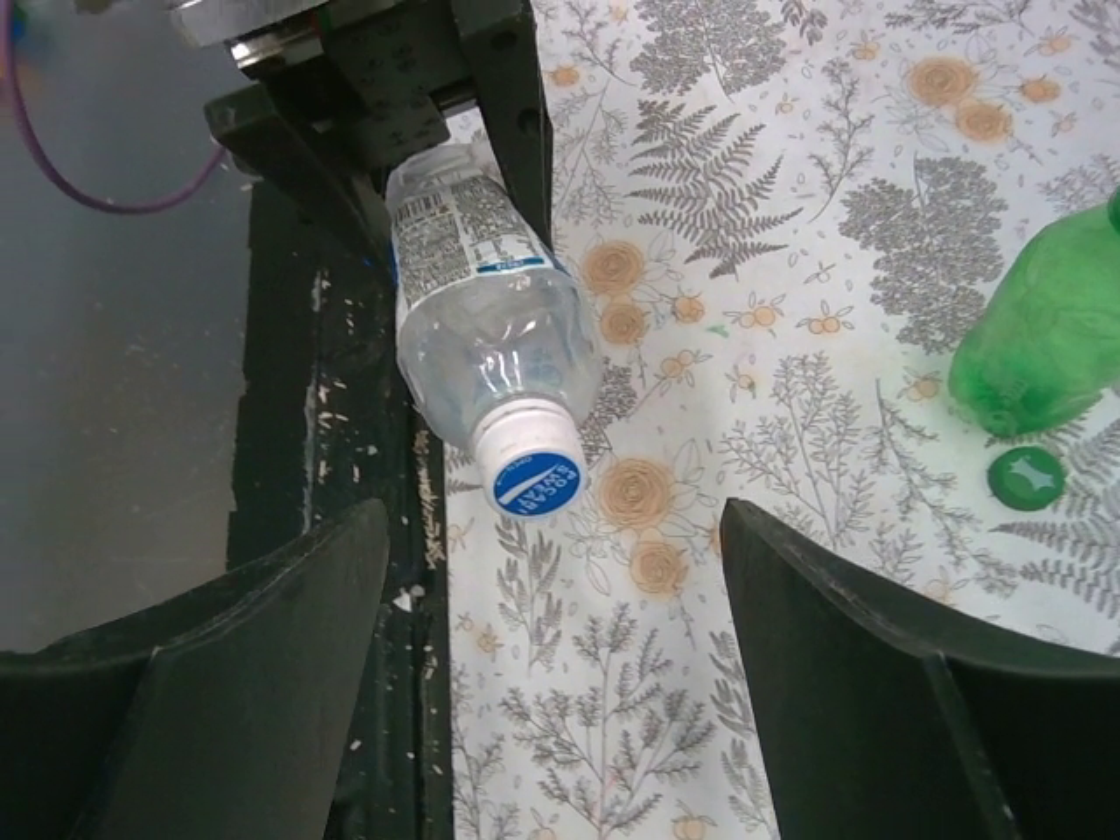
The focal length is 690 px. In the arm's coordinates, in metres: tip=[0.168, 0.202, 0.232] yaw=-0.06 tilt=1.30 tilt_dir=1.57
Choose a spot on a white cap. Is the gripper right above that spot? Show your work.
White cap: pixel (527, 447)
Spot straight below the gripper: (653, 639)
Error right in the picture ≈ -0.012 m
Error up in the picture ≈ 0.026 m
Picture right, in the arm's axes = (cos(yaw), sin(yaw)) = (cos(-0.06), sin(-0.06)) = (0.998, -0.060)
Picture up, in the arm's axes = (-sin(yaw), cos(yaw)) = (0.060, 0.998)
Move = error right · picture right + error up · picture up = -0.012 · (0.998, -0.060) + 0.026 · (0.060, 0.998) = (-0.010, 0.027) m
Target = tip + move = (0.168, 0.202) + (-0.010, 0.027) = (0.158, 0.229) m
Distance to move = √((-0.010)² + 0.027²) = 0.029 m
Lined up (within 0.02 m)? 0.029 ≥ 0.02, so no
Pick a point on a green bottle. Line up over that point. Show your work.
Green bottle: pixel (1033, 366)
Spot straight below the gripper: (653, 639)
Error right in the picture ≈ 0.168 m
Error up in the picture ≈ 0.092 m
Picture right, in the arm's axes = (cos(yaw), sin(yaw)) = (cos(-0.06), sin(-0.06)) = (0.998, -0.060)
Picture up, in the arm's axes = (-sin(yaw), cos(yaw)) = (0.060, 0.998)
Move = error right · picture right + error up · picture up = 0.168 · (0.998, -0.060) + 0.092 · (0.060, 0.998) = (0.173, 0.082) m
Target = tip + move = (0.168, 0.202) + (0.173, 0.082) = (0.341, 0.284) m
Distance to move = √(0.173² + 0.082²) = 0.191 m
Lined up before the move (within 0.02 m)? 0.191 ≥ 0.02, so no
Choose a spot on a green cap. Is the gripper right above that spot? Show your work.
Green cap: pixel (1024, 476)
Spot straight below the gripper: (653, 639)
Error right in the picture ≈ 0.181 m
Error up in the picture ≈ 0.067 m
Picture right, in the arm's axes = (cos(yaw), sin(yaw)) = (cos(-0.06), sin(-0.06)) = (0.998, -0.060)
Picture up, in the arm's axes = (-sin(yaw), cos(yaw)) = (0.060, 0.998)
Move = error right · picture right + error up · picture up = 0.181 · (0.998, -0.060) + 0.067 · (0.060, 0.998) = (0.185, 0.056) m
Target = tip + move = (0.168, 0.202) + (0.185, 0.056) = (0.353, 0.258) m
Distance to move = √(0.185² + 0.056²) = 0.193 m
Lined up (within 0.02 m)? 0.193 ≥ 0.02, so no
